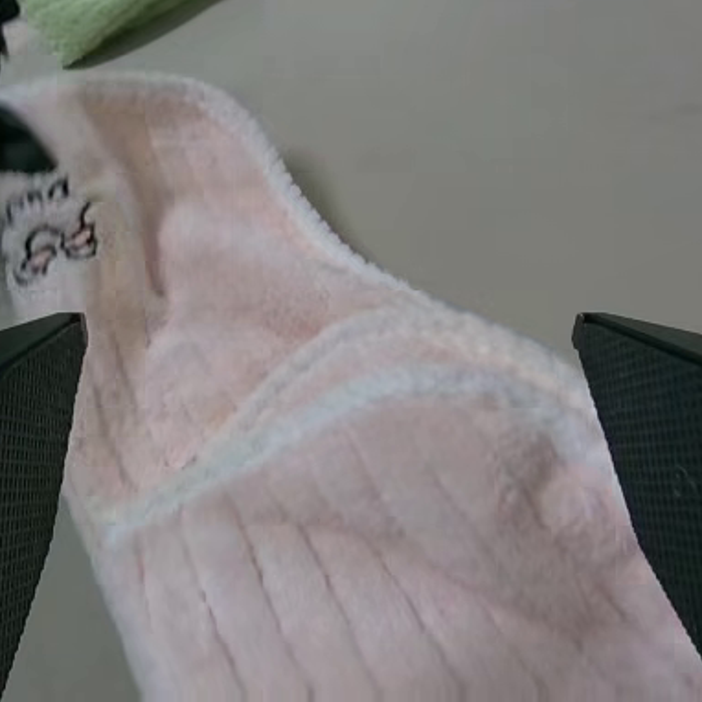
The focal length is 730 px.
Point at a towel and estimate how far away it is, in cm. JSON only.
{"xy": [342, 489], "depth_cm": 15.7}
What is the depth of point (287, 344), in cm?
21.4
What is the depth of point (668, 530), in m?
0.080
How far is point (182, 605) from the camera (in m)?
0.158
